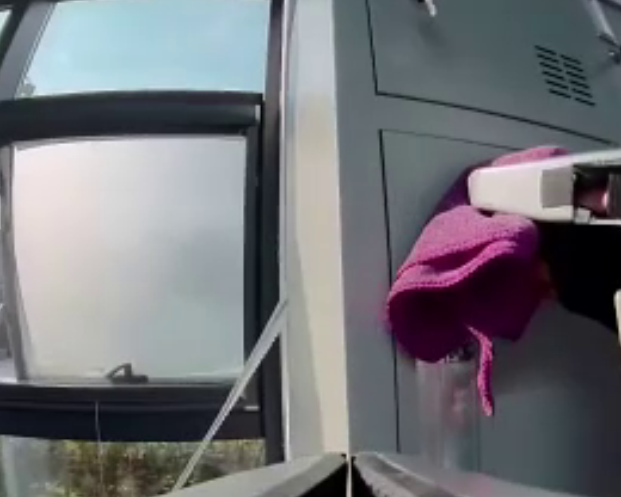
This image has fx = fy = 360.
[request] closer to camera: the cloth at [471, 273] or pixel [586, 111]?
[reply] the cloth at [471, 273]
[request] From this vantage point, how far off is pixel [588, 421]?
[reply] 20 cm
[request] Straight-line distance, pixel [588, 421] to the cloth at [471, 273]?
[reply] 18 cm
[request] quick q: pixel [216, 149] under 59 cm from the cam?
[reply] no
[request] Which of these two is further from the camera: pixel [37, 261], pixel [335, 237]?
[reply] pixel [37, 261]
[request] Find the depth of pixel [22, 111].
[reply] 94 cm
